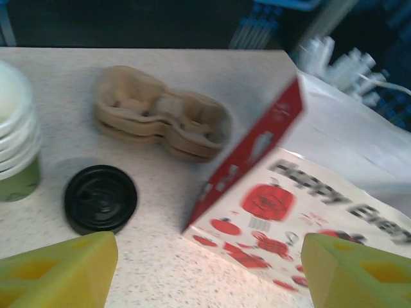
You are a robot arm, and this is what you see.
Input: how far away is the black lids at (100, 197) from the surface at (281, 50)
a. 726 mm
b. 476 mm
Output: a.
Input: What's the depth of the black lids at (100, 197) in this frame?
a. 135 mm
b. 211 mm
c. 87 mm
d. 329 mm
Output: d.
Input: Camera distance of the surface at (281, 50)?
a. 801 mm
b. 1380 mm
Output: a.
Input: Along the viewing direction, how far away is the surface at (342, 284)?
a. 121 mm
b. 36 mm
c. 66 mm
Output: c.
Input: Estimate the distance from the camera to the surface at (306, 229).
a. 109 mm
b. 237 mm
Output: b.
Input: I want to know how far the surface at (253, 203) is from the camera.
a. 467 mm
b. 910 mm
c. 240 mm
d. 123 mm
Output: c.
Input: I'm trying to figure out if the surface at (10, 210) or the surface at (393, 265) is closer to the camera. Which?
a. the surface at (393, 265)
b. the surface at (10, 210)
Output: a.
